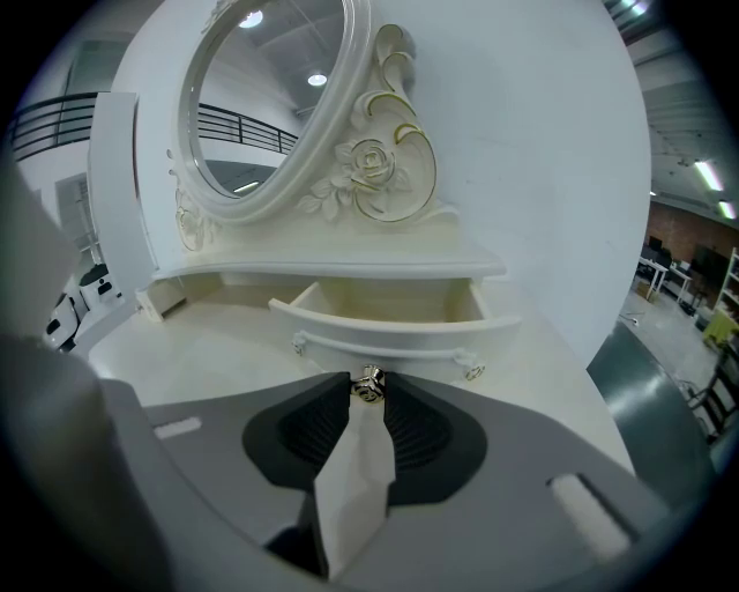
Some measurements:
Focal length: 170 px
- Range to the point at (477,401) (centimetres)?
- The camera is 6.3 centimetres from the point at (477,401).
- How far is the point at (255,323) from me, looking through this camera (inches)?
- It's roughly 9.3 inches from the lens.
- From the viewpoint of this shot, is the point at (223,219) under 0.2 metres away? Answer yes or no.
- No
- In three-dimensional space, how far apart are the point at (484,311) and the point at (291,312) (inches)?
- I'd say 5.5 inches.
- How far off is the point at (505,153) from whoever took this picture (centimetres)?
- It's 16.9 centimetres away.
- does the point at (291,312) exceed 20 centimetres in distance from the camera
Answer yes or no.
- No
